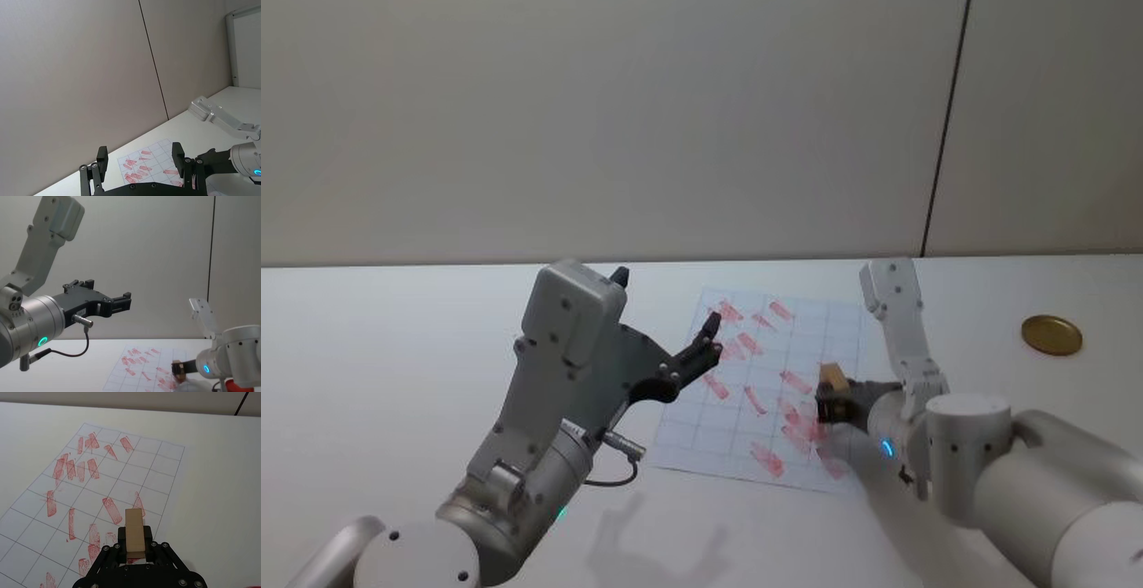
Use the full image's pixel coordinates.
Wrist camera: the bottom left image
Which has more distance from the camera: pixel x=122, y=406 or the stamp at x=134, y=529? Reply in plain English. Of the pair the stamp at x=134, y=529 and pixel x=122, y=406, the one farther out is pixel x=122, y=406.
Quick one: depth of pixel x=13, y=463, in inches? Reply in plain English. Pixel x=13, y=463 appears at a camera distance of 11.2 inches.
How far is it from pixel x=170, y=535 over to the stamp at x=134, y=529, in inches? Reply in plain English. The direct distance between pixel x=170, y=535 and the stamp at x=134, y=529 works out to 3.0 inches.
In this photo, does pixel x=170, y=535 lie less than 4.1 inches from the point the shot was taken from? no
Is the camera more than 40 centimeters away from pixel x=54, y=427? no
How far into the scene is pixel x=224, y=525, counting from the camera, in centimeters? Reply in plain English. The camera is separated from pixel x=224, y=525 by 21.5 centimeters.
